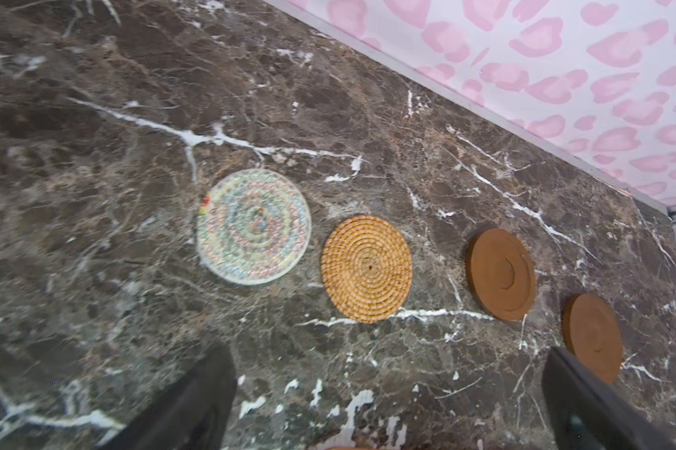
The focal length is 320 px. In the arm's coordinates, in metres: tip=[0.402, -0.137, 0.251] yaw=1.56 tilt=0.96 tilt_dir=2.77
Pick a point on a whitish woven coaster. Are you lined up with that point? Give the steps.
Whitish woven coaster: at (255, 218)
Spot straight below the gripper: (265, 343)
Offset right in the picture: about -0.024 m
Offset up in the picture: about 0.104 m
Picture right, in the arm's axes = (cos(yaw), sin(yaw)) = (cos(1.56), sin(1.56)) = (0.011, 1.000)
Picture up, in the arm's axes = (-sin(yaw), cos(yaw)) = (-1.000, 0.011)
Move = offset right * picture right + offset up * picture up = -0.024 * (0.011, 1.000) + 0.104 * (-1.000, 0.011) = (-0.104, -0.023) m
Target = tip + move = (0.402, -0.137) + (-0.104, -0.023) = (0.298, -0.160) m
Length of the move = sqrt((-0.104)^2 + (-0.023)^2) = 0.107 m
Lined up (within 0.02 m)? 0.107 >= 0.02, so no
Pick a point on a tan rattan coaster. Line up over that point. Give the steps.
Tan rattan coaster: at (367, 272)
Spot straight below the gripper: (265, 343)
Offset right in the picture: about 0.095 m
Offset up in the picture: about 0.063 m
Picture right, in the arm's axes = (cos(yaw), sin(yaw)) = (cos(1.56), sin(1.56)) = (0.011, 1.000)
Picture up, in the arm's axes = (-sin(yaw), cos(yaw)) = (-1.000, 0.011)
Move = offset right * picture right + offset up * picture up = 0.095 * (0.011, 1.000) + 0.063 * (-1.000, 0.011) = (-0.062, 0.096) m
Target = tip + move = (0.402, -0.137) + (-0.062, 0.096) = (0.340, -0.041) m
Length of the move = sqrt((-0.062)^2 + 0.096^2) = 0.114 m
Lined up already (within 0.02 m)? 0.114 >= 0.02, so no
